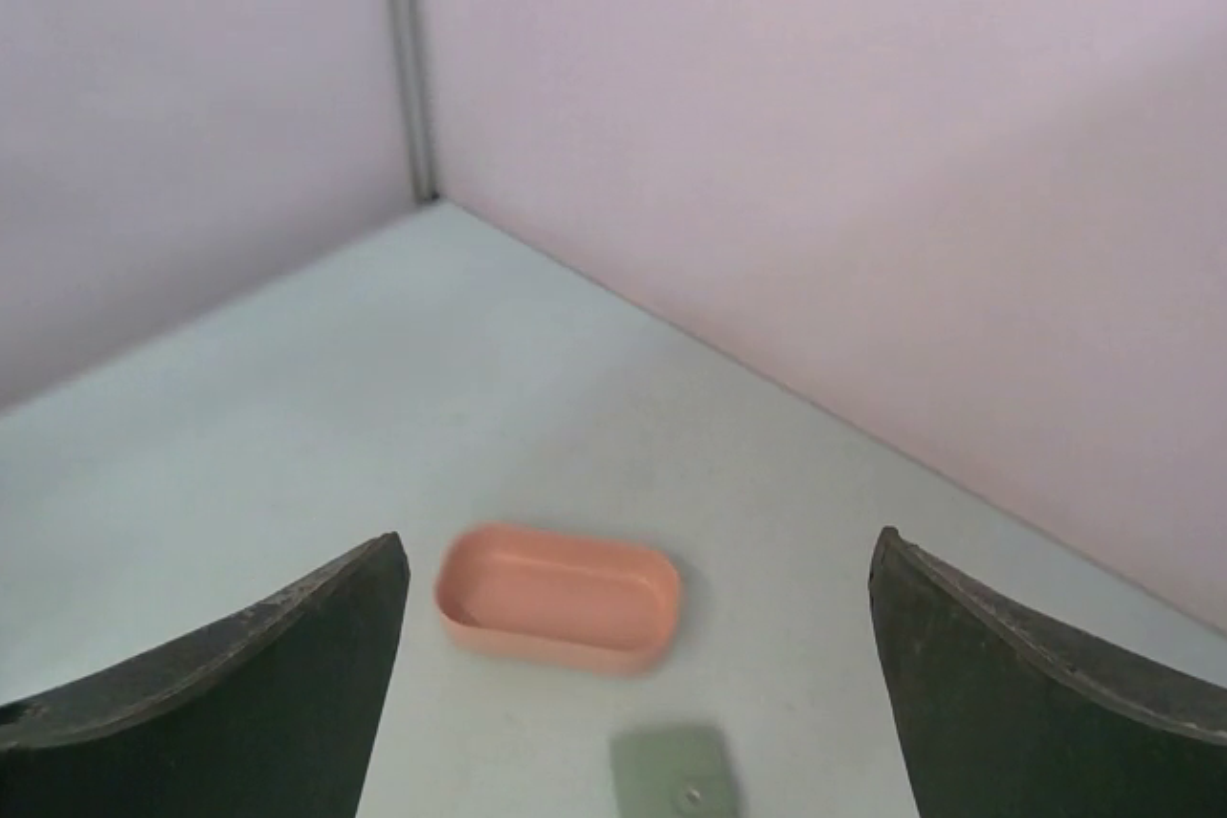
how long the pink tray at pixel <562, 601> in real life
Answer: My estimate is 19.5 centimetres.
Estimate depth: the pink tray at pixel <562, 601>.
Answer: Somewhere near 67.9 centimetres.
